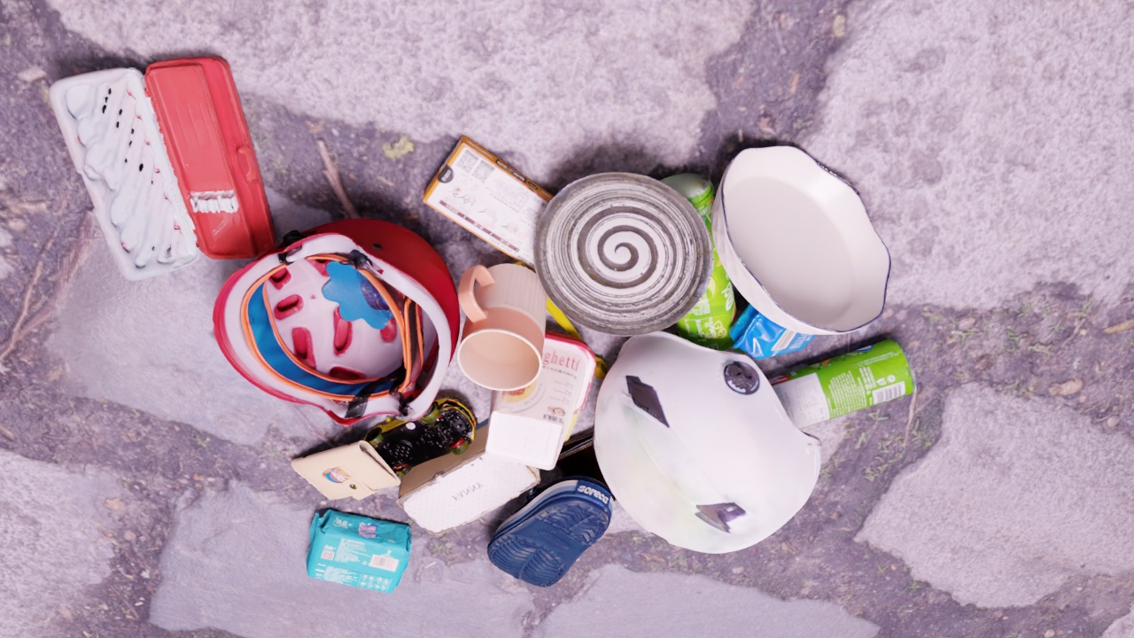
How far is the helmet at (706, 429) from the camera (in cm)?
87.3
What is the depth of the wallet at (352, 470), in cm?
98.4
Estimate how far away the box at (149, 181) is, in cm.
77.5
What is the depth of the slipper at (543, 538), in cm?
101.7
